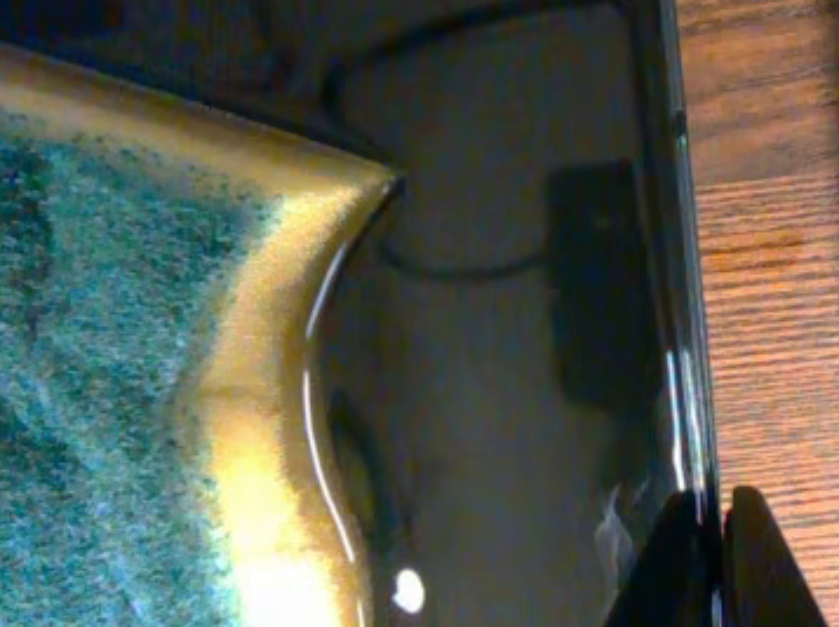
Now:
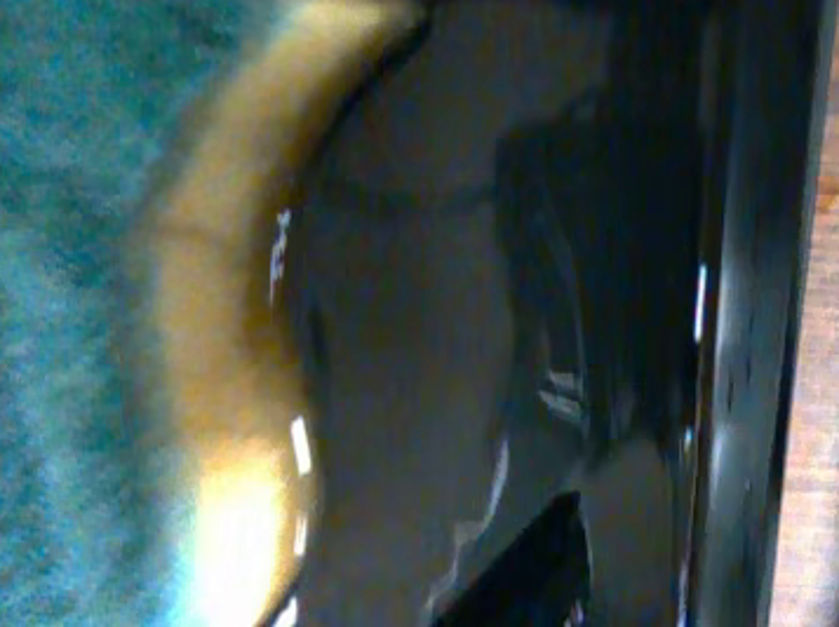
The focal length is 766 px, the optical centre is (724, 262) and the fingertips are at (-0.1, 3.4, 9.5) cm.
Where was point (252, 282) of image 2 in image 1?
[286, 420]
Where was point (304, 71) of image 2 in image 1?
[300, 247]
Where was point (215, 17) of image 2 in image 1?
[216, 229]
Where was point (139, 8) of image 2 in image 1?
[157, 234]
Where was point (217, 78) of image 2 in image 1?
[226, 273]
